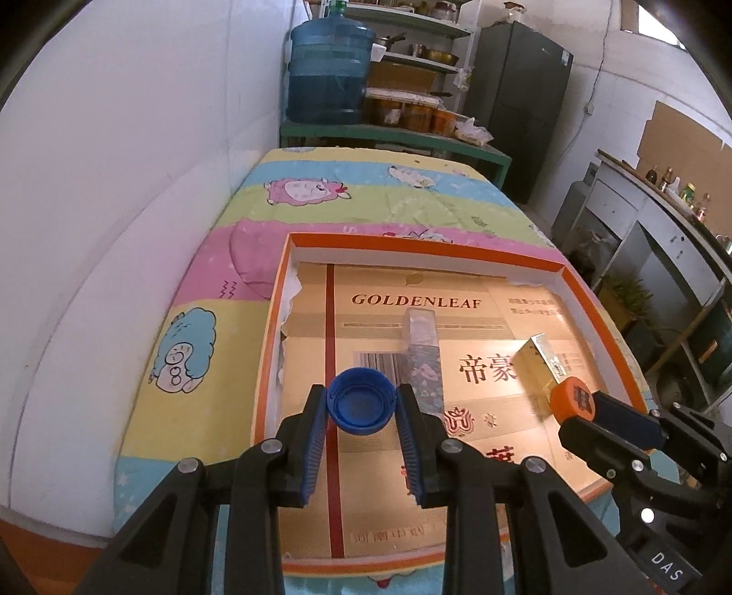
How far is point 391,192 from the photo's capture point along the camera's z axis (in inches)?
15.09

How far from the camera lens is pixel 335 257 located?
0.240 meters

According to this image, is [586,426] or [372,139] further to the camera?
[372,139]

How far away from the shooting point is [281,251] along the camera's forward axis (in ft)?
0.840

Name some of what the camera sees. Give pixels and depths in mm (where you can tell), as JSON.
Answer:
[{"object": "pastel striped cartoon cloth", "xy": [206, 256], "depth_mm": 245}, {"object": "shallow orange-rimmed tray", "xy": [584, 300], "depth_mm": 230}, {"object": "white wall", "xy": [137, 137]}, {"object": "blue bottle cap", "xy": [361, 407], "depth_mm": 125}, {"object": "grey counter", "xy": [654, 219]}]

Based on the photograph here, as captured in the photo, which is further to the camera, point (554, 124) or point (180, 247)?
point (554, 124)

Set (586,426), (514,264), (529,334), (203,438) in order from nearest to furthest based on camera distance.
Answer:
1. (586,426)
2. (203,438)
3. (529,334)
4. (514,264)

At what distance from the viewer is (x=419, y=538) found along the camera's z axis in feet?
0.369

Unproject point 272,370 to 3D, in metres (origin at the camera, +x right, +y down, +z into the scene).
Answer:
(-0.052, 0.030, 0.156)

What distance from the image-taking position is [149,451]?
119 mm

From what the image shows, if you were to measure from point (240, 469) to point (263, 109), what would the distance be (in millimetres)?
670

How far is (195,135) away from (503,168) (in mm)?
1005

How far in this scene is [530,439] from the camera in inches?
6.08

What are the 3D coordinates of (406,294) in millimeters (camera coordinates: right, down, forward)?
(36, -21, 231)

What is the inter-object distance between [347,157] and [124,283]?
48.5 cm

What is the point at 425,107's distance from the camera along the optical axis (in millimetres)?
744

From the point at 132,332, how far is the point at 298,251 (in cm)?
15.2

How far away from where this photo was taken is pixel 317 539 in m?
0.108
